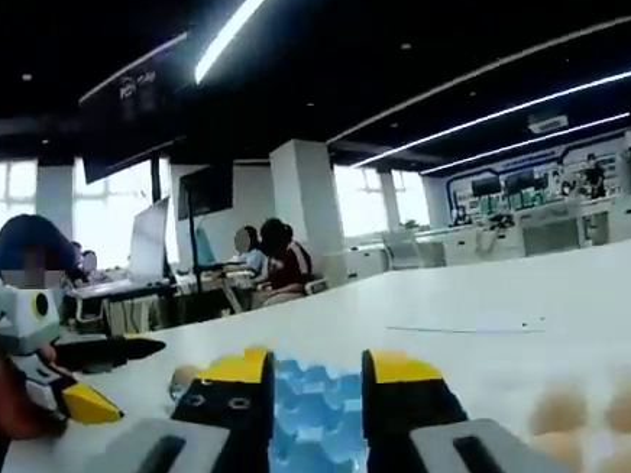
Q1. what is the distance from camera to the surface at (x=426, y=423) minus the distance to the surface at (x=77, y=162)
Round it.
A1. -343 cm

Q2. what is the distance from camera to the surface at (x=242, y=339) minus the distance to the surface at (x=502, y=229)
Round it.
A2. -164 cm

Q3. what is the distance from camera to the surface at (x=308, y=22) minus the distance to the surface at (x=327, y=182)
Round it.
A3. -281 cm

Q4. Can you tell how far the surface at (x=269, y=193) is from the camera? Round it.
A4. 545 cm

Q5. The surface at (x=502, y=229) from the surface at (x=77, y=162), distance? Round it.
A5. 545 cm

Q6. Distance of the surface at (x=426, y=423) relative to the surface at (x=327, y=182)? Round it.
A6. 499 cm

